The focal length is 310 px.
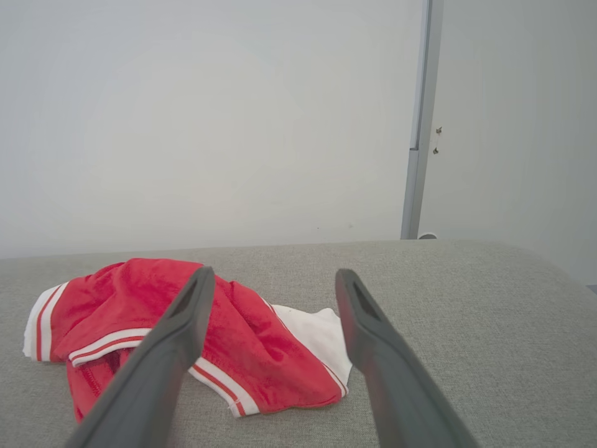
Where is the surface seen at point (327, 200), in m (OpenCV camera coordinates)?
(0.056, -0.046, 0.617)

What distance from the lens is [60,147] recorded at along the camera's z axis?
1.779 feet

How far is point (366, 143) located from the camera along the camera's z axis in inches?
22.78

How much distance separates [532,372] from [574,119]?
1.929 ft

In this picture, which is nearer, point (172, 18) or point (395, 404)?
point (395, 404)

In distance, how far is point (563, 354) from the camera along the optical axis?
0.876 ft

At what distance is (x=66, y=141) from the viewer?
53.9 cm

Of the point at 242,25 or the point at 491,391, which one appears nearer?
the point at 491,391

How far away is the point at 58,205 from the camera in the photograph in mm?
588

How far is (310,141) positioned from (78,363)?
1.567 ft

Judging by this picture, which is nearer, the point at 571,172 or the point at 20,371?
the point at 20,371

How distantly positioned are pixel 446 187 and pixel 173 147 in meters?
0.55

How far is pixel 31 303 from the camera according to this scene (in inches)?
13.82

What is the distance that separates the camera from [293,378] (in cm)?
21.5

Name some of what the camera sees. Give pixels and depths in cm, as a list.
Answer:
- garment (231, 336): 23.3 cm

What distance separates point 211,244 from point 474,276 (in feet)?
1.54

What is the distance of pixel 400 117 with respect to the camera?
56.5 cm

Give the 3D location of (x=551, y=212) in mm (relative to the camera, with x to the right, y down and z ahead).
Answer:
(533, -24, 685)
